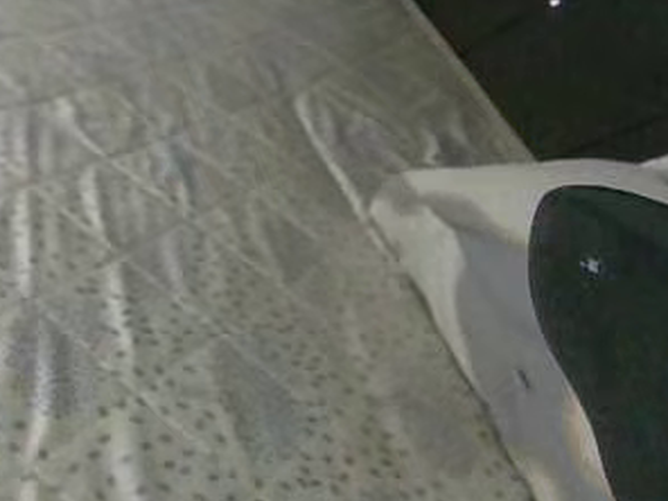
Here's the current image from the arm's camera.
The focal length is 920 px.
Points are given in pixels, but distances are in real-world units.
[request] For the log: distance between point <14, 238> and point <614, 25>? No need to be exact.
[reply] 0.77m
[request] Find the depth of point <612, 375>. No need to be exact.
[reply] 0.09m
[request] Is the gap between the camera and point <614, 25> smaller than 0.85m? Reply YES or NO.
[reply] NO
